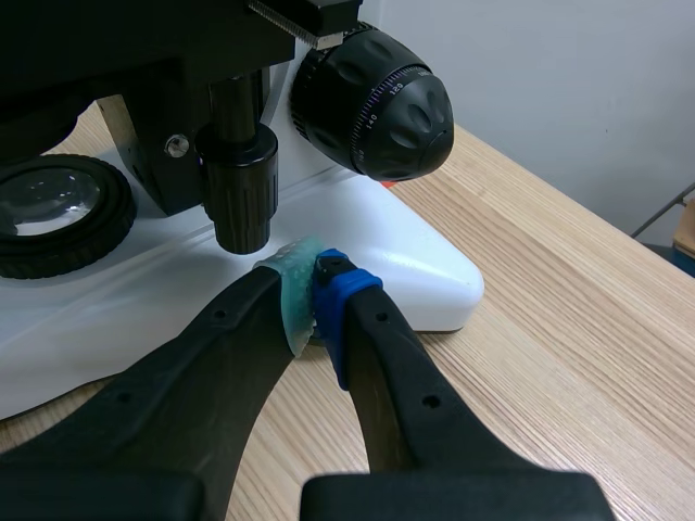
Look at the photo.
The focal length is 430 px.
Input: How far is the point at (522, 51) from where the picture was taken (m)?
Output: 0.931
Input: what is distance of the point at (494, 270) to the camera
(Unit: m)
Output: 0.299
Input: delta depth the point at (285, 337) vs the point at (495, 497) (m)?
Output: 0.072
